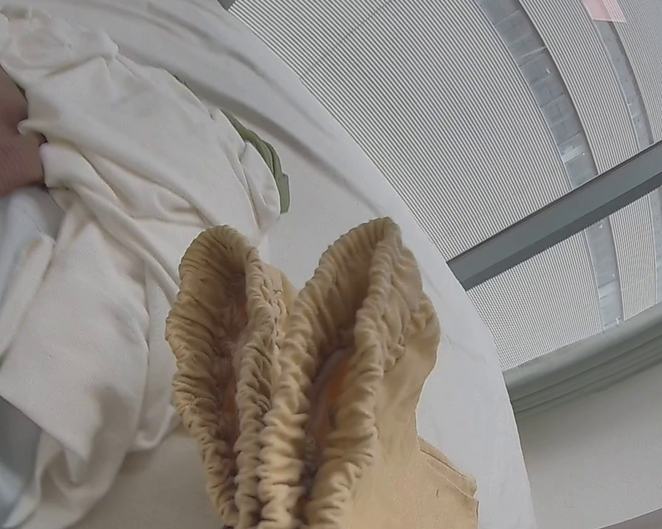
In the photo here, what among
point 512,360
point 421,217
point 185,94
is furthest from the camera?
point 512,360

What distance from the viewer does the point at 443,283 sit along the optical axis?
37.30 inches

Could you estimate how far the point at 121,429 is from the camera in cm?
9.2

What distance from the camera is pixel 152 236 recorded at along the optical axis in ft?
0.411

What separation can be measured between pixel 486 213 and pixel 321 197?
1143mm

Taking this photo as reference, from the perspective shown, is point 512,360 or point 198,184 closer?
point 198,184

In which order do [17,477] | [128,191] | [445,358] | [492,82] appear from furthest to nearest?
[492,82], [445,358], [128,191], [17,477]

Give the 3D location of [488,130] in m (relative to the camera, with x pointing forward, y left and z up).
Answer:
(1.179, -0.584, 0.511)

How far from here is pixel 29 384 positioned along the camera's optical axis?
0.068 metres

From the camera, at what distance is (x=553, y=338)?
1561 mm

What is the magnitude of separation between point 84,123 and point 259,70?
1.866 ft

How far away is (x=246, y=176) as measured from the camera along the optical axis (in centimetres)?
23.9

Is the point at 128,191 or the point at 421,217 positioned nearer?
the point at 128,191

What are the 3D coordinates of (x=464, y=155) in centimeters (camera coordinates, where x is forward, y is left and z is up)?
(123.7, -50.7, 42.3)

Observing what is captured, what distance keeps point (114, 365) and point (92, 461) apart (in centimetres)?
3.7

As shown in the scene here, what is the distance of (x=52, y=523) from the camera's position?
0.063 metres

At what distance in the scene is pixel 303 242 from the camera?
343mm

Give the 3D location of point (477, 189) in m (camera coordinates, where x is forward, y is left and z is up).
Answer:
(1.315, -0.591, 0.316)

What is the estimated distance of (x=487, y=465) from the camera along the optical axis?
1.658ft

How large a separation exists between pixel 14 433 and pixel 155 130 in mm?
163

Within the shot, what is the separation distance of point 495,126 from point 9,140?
1.381m

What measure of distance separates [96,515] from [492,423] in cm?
81.8

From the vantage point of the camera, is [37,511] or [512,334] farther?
[512,334]
